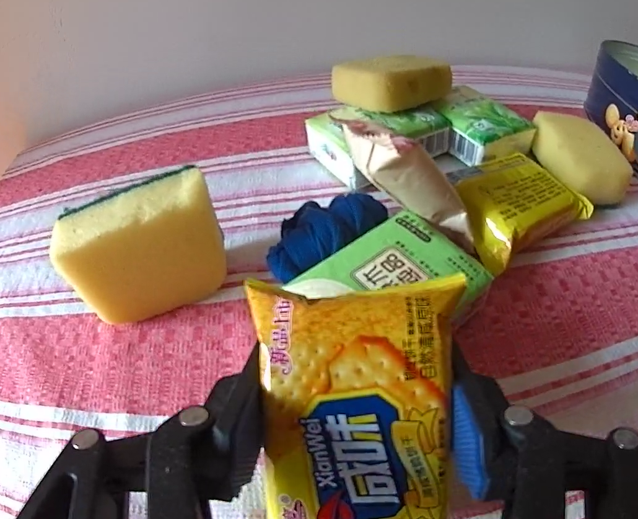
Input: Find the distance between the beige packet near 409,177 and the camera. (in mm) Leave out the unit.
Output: 133
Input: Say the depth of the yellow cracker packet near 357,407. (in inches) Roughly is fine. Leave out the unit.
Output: 3
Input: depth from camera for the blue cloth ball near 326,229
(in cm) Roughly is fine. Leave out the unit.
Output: 15
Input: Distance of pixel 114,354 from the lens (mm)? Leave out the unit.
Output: 148
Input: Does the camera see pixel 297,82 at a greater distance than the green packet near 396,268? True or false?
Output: true
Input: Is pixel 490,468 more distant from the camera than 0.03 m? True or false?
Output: true
